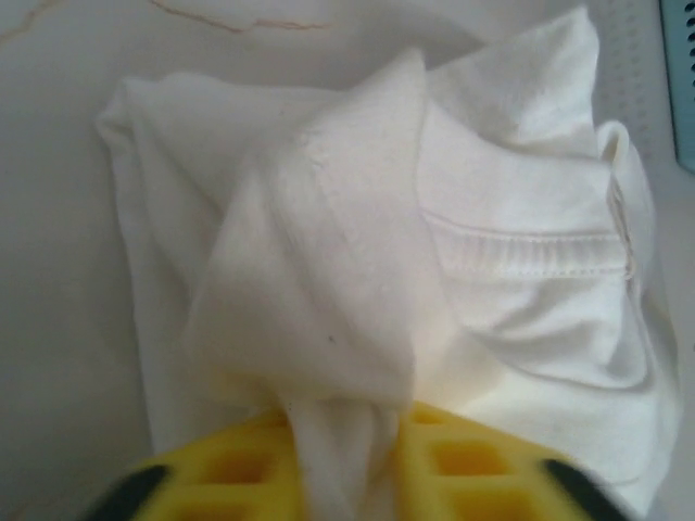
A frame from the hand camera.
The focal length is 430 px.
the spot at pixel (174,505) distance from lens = 58mm
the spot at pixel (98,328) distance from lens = 79mm
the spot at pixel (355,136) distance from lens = 99mm
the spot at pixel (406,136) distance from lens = 111mm
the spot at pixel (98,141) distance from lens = 82mm
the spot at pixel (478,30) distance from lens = 190mm
